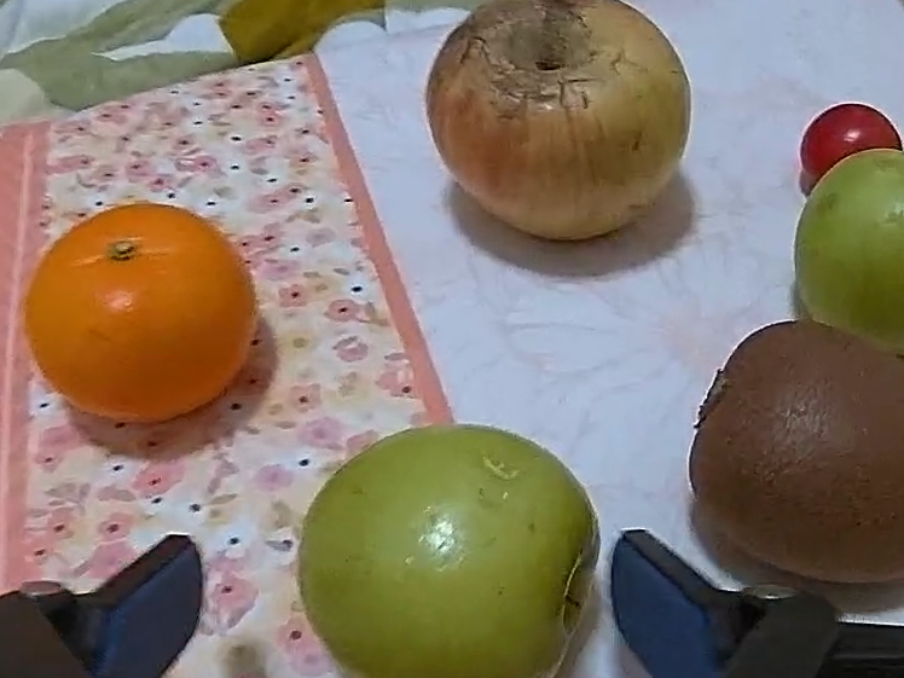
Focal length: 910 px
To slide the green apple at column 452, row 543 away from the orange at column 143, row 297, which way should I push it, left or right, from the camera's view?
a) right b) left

a) right

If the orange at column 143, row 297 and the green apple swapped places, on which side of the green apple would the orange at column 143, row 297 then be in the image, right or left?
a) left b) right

b) right

